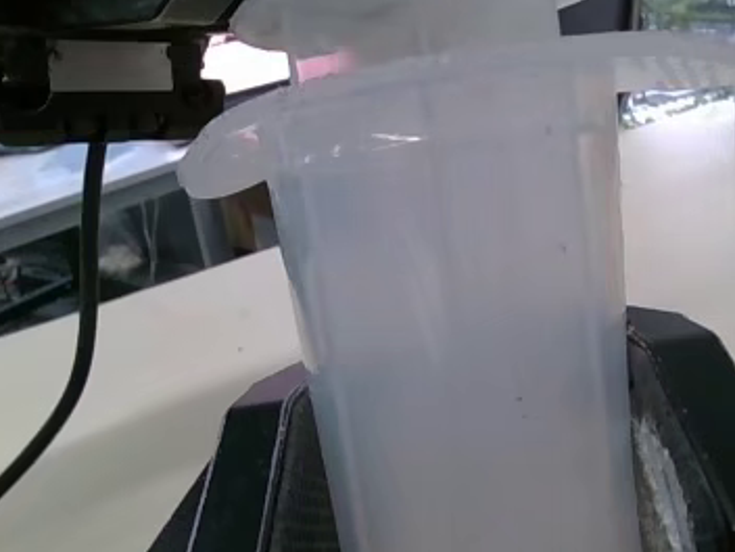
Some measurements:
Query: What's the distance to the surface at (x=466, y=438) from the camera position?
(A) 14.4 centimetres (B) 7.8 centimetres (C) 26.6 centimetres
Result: B
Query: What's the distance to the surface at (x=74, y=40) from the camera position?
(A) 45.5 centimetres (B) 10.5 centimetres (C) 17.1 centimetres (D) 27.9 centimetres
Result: B
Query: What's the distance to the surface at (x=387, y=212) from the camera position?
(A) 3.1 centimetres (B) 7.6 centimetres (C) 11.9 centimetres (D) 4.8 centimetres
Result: B
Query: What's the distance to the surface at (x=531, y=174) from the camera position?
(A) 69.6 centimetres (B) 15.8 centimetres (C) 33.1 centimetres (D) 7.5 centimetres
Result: D
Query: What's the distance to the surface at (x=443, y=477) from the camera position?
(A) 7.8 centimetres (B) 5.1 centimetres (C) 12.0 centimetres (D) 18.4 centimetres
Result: A
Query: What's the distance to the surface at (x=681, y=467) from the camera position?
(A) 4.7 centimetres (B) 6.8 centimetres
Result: B
